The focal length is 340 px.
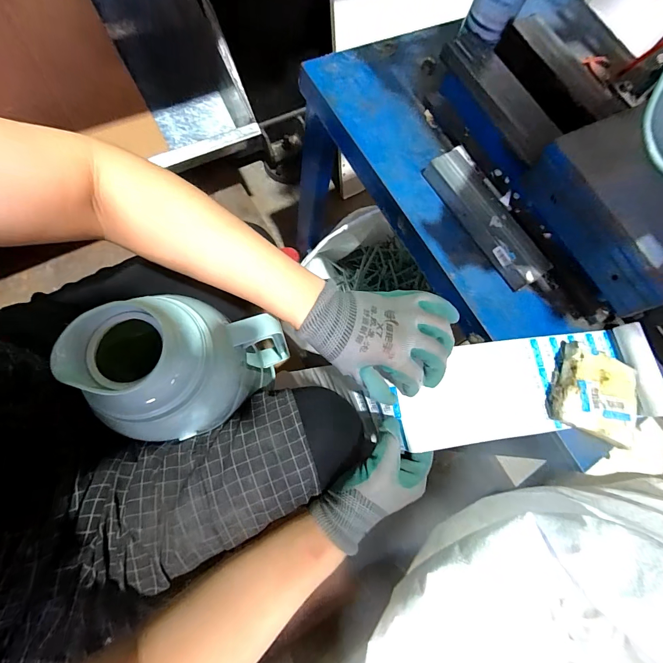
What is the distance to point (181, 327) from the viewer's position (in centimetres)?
29.0

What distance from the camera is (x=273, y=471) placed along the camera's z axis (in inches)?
14.08

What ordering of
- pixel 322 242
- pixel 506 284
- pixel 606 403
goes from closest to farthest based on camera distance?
1. pixel 606 403
2. pixel 506 284
3. pixel 322 242

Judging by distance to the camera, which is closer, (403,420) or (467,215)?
(403,420)

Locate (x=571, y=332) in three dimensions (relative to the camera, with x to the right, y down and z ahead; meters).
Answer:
(0.306, 0.001, 0.432)

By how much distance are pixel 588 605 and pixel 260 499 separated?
12.54 inches

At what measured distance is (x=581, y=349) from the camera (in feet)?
1.310

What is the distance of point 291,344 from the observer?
901 millimetres

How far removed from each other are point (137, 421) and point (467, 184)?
1.511ft

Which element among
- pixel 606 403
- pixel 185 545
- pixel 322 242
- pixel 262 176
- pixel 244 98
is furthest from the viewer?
pixel 262 176

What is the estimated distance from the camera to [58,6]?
75.7 centimetres

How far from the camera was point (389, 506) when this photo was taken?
0.345 meters

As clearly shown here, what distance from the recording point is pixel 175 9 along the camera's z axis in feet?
3.008

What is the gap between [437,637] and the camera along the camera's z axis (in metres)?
0.332

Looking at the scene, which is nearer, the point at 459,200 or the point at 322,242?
the point at 459,200

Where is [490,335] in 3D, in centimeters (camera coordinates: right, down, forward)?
(19.5, 0.5, 41.7)

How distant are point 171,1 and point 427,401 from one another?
1197 mm

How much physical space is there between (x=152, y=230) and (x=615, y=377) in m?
0.509

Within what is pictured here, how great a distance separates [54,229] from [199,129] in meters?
0.810

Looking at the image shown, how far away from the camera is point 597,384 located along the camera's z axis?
0.383 m

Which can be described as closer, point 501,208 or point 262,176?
point 501,208

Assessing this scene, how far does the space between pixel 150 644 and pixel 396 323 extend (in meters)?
0.346

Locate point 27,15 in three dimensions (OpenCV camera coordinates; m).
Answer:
(-0.675, -0.700, 0.751)
